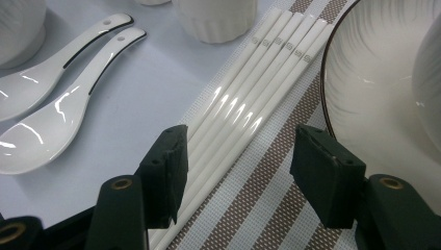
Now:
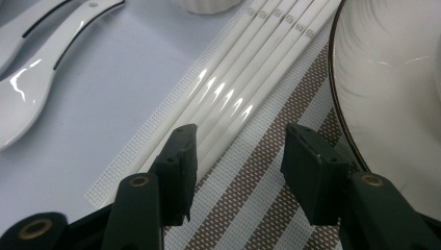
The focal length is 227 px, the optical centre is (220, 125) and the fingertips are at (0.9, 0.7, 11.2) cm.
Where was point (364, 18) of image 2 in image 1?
[353, 44]
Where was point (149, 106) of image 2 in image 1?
[170, 122]
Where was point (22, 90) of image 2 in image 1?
[63, 112]
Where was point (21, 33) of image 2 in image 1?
[62, 65]
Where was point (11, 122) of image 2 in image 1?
[55, 139]
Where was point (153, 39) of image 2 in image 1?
[171, 65]
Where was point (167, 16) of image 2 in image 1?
[183, 45]
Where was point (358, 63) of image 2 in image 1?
[348, 83]
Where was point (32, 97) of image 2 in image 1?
[71, 118]
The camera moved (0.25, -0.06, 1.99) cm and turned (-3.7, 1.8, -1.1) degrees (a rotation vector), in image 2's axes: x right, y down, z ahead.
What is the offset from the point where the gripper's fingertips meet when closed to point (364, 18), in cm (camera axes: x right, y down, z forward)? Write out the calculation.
Same point in image 1: (353, 44)
Lens distortion: small
With the camera's turn undone = (353, 44) rotated by (3.7, -1.8, 1.1) degrees = (348, 31)
Disparity in x = 348 - 364 = -16 px
Pixels from centre = 348 - 220 = 128 px
Depth = (focal length * move right - pixels from centre * move ahead) / disparity = (227 * 0.25 - 128 * 1.99) / (-16) = (56.75 - 254.72) / (-16) = -197.97 / (-16) = 12.4 cm
Right of the camera = (x - centre x) * depth / focal length = (364 - 220) * 12.4 / 227 = 7.9 cm
Down from the camera = (y - centre y) * depth / focal length = (18 - 125) * 12.4 / 227 = -5.8 cm
Offset = (right, down, depth) - fingertips = (7.9, -5.8, 12.4) - (0.9, 0.7, 11.2) = (7.0, -6.5, 1.2) cm
Between the fingers? no
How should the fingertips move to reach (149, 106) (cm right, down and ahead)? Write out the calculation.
Same point in image 1: (170, 122)
Lens distortion: small, but the parallax is too slight for a reliable depth
Depth: about 13.4 cm
Right of the camera = (x - centre x) * depth / focal length = (149 - 220) * 13.4 / 227 = -4.2 cm
Down from the camera = (y - centre y) * depth / focal length = (106 - 125) * 13.4 / 227 = -1.1 cm
Offset = (right, down, depth) - fingertips = (-4.2, -1.1, 13.4) - (0.9, 0.7, 11.2) = (-5.1, -1.8, 2.2) cm
Between the fingers? no
